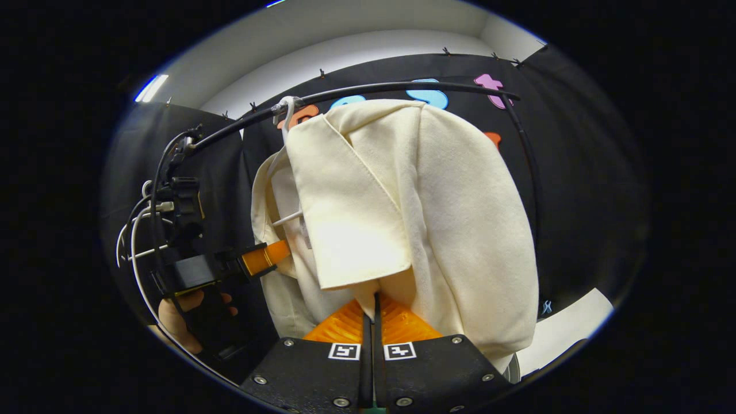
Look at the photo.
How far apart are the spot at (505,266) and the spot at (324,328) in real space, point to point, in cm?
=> Looks like 12.9 cm.
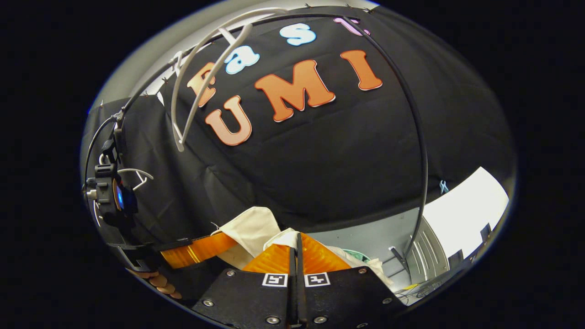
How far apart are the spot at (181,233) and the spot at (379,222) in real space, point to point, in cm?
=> Looks like 156.1 cm.
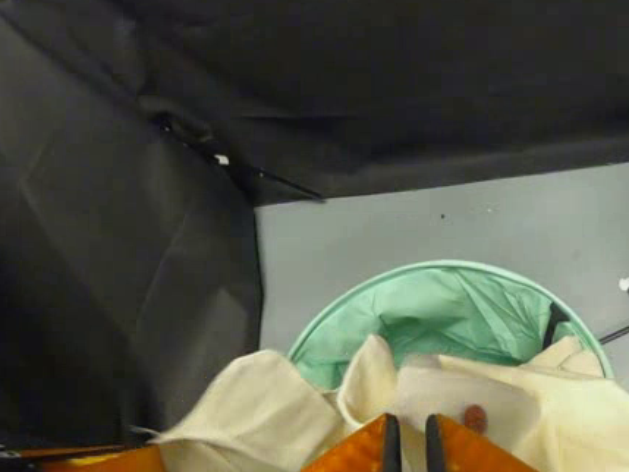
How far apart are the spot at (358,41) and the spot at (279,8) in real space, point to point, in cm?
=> Looks like 14.9 cm.
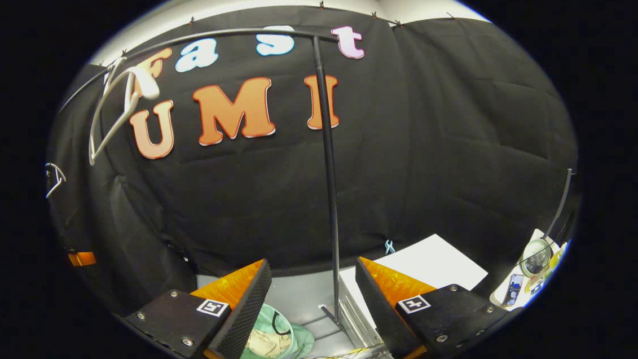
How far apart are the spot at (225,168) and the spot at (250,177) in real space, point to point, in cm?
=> Looks like 12.3 cm.
